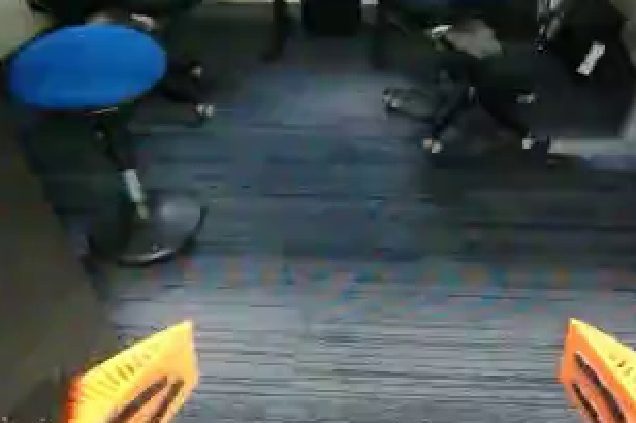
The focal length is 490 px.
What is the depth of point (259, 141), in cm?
187.4
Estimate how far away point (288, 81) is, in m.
2.258
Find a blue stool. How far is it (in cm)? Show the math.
Position in the image: (89, 69)
Edge pixels: (62, 27), (180, 249)
Span in the image = sqrt((180 - 62)^2 + (249 - 27)^2) = 251 px
Actual span: about 60.4 cm
Depth = focal length * actual span / span in the image = 490 * 60.4 / 251 = 117.9 cm
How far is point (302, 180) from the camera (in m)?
1.691
